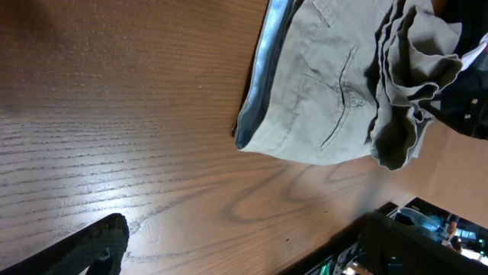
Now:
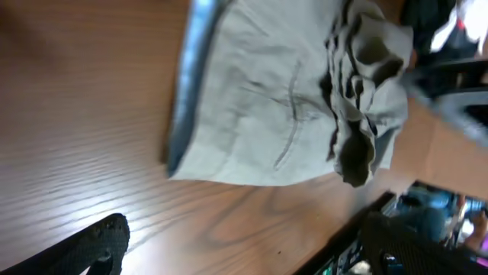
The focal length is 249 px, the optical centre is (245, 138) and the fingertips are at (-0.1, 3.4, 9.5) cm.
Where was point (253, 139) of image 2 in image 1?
[309, 121]
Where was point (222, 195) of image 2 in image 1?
[251, 173]
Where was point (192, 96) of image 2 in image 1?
[265, 79]
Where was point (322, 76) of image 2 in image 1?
[369, 66]
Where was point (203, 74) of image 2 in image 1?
[277, 60]
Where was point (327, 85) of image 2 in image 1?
[370, 78]
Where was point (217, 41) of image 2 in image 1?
[289, 31]
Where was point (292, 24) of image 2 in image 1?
[351, 18]
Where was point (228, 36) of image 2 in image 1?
[298, 27]
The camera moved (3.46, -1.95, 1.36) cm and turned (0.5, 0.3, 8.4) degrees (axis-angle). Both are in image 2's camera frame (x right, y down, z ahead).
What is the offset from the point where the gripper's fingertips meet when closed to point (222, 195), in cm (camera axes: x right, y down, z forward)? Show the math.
Match in image 1: (251, 173)
Lens distortion: small
Without the rotation = (251, 173) rotated by (-0.5, -0.3, -8.4) degrees = (255, 174)
Disparity in x = 255 − 222 = 33 px
Pixels from centre = 255 − 245 = 10 px
Depth = (focal length × move right − pixels from centre × move ahead) / disparity = (249 × 3.46 − 10 × 1.36) / 33 = (861.54 − 13.6) / 33 = 847.94 / 33 = 25.7 cm
Right of the camera = (x − centre x) × depth / focal length = (222 − 245) × 25.7 / 249 = -2.4 cm
Down from the camera = (y − centre y) × depth / focal length = (195 − 138) × 25.7 / 249 = 5.9 cm
Offset = (right, down, depth) − fingertips = (-2.4, 5.9, 25.7) − (-0.1, 3.4, 9.5) = (-2.3, 2.5, 16.2) cm
Would closing now pinch that exact spot? no
